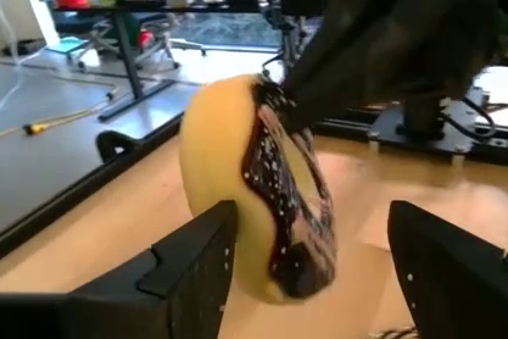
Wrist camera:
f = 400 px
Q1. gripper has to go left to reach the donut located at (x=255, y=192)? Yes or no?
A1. yes

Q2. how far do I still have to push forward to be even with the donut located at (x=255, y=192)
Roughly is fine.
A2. about 1 cm

